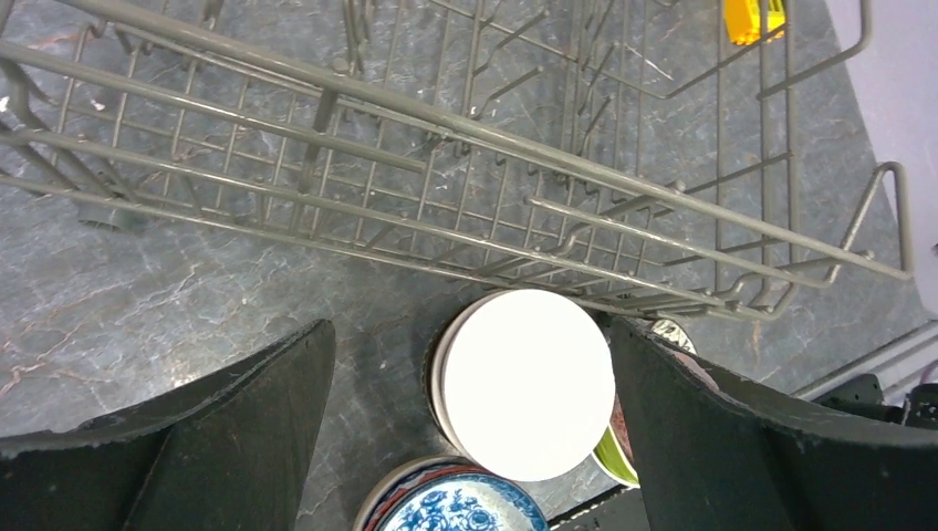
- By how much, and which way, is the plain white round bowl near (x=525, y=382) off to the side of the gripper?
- Right: 1.2 in
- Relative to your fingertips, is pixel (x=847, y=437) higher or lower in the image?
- Lower
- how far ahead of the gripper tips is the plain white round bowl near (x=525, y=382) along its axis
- 1.8 in
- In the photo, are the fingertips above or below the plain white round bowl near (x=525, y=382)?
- Above
